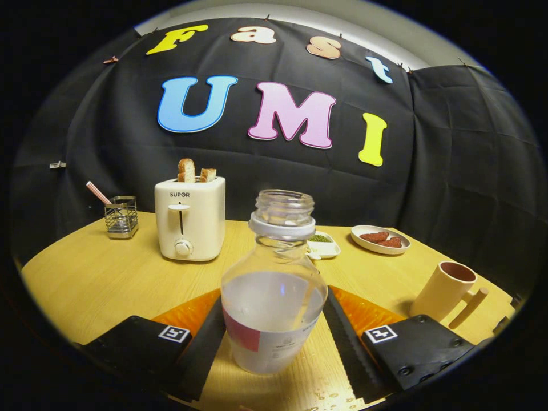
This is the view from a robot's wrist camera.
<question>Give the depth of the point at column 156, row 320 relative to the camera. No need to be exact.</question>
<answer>74 mm</answer>
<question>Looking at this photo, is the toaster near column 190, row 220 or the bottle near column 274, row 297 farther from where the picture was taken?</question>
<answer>the toaster</answer>
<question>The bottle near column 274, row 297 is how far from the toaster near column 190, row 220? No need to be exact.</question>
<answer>242 mm</answer>
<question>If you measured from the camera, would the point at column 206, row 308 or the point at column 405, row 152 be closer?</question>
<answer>the point at column 206, row 308</answer>
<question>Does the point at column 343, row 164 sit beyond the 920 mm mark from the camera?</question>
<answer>no</answer>
